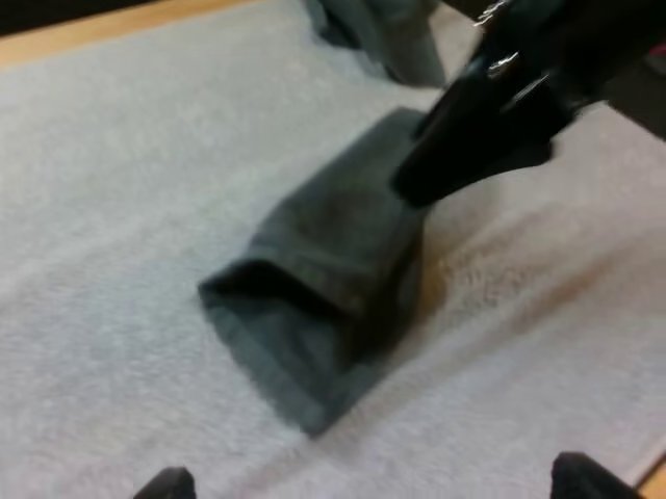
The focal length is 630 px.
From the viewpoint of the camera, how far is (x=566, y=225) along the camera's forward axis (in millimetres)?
554

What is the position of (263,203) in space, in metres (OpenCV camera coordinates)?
(-0.068, -0.048, 0.526)

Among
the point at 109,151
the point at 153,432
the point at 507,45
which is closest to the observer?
the point at 507,45

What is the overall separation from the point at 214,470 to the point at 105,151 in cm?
29.9

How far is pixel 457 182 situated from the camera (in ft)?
0.990

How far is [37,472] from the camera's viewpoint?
0.372 m

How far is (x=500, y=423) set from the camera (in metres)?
0.428

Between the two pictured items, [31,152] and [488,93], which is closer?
[488,93]

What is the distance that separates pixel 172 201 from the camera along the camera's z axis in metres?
0.516

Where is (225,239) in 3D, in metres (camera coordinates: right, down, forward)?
(-0.095, -0.017, 0.497)

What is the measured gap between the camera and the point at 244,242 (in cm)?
49.7

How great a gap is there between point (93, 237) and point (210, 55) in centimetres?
25.4

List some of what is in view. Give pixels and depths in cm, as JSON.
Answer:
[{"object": "flat towel", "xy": [334, 269], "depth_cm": 48.0}]

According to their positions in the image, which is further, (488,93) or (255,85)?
(255,85)

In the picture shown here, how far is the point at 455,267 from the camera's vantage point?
508 mm

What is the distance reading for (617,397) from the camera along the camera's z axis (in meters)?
0.452

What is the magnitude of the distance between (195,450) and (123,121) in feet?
1.044

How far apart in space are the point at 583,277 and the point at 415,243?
5.45 inches
